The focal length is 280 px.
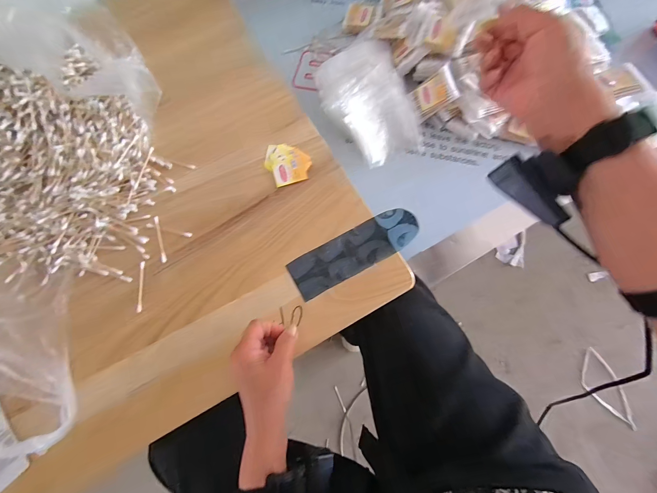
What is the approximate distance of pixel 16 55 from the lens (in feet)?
1.315

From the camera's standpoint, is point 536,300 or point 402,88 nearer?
point 402,88

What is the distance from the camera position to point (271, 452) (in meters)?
0.266

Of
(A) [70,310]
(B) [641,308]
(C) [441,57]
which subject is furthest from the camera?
(C) [441,57]

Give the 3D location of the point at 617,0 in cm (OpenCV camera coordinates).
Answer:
(57.7, -49.1, 56.6)

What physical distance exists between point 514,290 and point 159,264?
0.975m

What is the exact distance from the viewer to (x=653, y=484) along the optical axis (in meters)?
0.719

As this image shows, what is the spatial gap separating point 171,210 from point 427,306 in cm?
39.5

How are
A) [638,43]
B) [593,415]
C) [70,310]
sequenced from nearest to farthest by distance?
[70,310] → [638,43] → [593,415]

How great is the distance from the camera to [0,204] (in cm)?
41.9

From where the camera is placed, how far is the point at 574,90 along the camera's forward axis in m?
0.234

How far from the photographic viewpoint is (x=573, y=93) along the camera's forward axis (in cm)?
23.5

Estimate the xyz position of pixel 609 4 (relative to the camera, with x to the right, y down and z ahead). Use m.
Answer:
(0.568, -0.489, 0.573)

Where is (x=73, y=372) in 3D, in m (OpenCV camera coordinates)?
(-0.312, 0.153, 0.346)

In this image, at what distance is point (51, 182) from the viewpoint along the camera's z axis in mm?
419

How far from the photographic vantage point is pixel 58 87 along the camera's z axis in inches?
16.76

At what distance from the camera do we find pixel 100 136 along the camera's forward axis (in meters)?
0.436

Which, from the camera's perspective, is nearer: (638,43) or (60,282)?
(60,282)

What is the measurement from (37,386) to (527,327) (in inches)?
43.86

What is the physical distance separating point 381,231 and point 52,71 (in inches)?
21.29

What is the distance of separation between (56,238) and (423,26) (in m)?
0.639

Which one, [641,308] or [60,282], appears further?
[60,282]

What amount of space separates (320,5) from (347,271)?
0.578 metres
